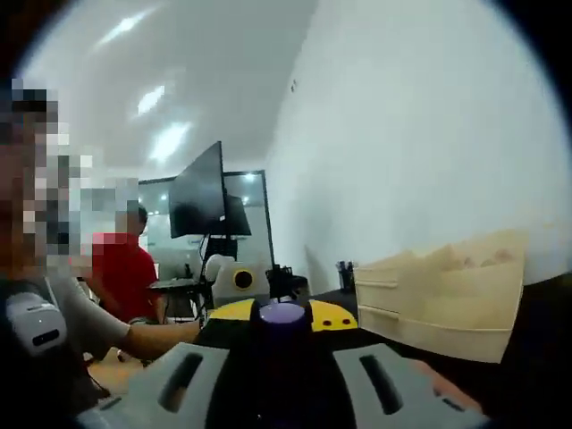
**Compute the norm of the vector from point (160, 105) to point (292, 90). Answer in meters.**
approx. 1.313 meters

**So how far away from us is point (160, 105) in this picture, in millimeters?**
approx. 1350 millimeters

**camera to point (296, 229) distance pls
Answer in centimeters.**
approx. 163.7 centimeters

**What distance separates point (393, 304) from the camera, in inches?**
approx. 10.5 inches

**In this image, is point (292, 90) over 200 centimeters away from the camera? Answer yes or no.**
no

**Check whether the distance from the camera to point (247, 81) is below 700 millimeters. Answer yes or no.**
no

